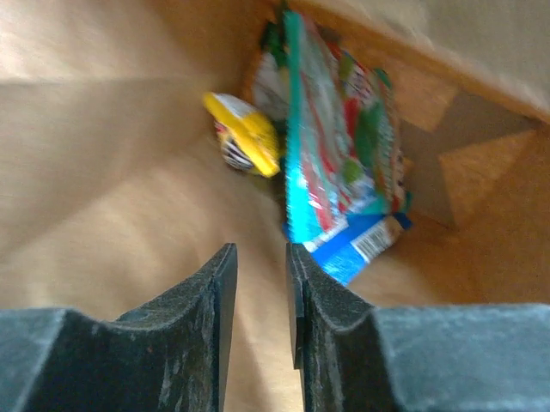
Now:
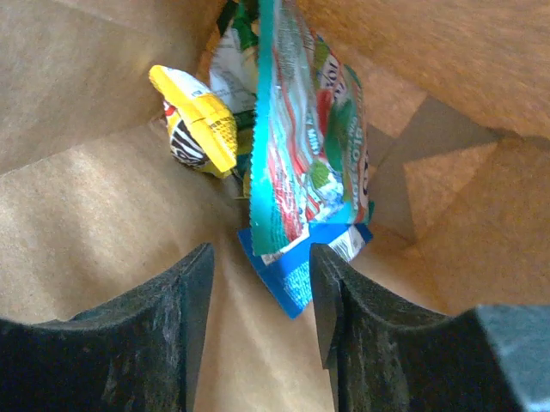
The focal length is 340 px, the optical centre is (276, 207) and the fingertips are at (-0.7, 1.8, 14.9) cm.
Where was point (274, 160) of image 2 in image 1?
[306, 164]
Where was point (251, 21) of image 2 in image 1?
[284, 45]
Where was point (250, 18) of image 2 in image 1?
[283, 43]
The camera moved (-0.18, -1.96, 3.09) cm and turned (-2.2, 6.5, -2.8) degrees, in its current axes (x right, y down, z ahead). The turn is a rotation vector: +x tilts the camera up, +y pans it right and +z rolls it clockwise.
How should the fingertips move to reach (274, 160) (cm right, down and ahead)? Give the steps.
In image 1: (306, 164)
Lens distortion: small
Without the rotation = (306, 164) rotated by (2.2, -6.5, 2.8) degrees = (270, 151)
Parallax in y = 151 - 160 = -9 px, too small to triangulate
Depth by eye ≈ 20.4 cm
Right of the camera = (x - centre x) × depth / focal length = (274 - 276) × 20.4 / 340 = -0.1 cm
Down from the camera = (y - centre y) × depth / focal length = (160 - 207) × 20.4 / 340 = -2.8 cm
From the fingertips = (right, down, depth) - fingertips = (-0.1, -2.8, 20.4) - (-0.7, 1.8, 14.9) = (0.6, -4.6, 5.5) cm
Is that point where the fingertips would close? no
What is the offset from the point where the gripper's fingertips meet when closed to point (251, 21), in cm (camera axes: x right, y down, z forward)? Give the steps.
In image 1: (284, 45)
Lens distortion: small
Without the rotation = (284, 45) rotated by (2.2, -6.5, 2.8) degrees = (254, 28)
Parallax in y = 28 - 21 = 7 px, too small to triangulate
Depth by eye ≈ 24.3 cm
Right of the camera ≈ -1.8 cm
Down from the camera ≈ -13.5 cm
From the fingertips = (right, down, depth) - fingertips = (-1.8, -13.5, 24.3) - (-0.7, 1.8, 14.9) = (-1.1, -15.3, 9.4) cm
Is that point where the fingertips would close? no
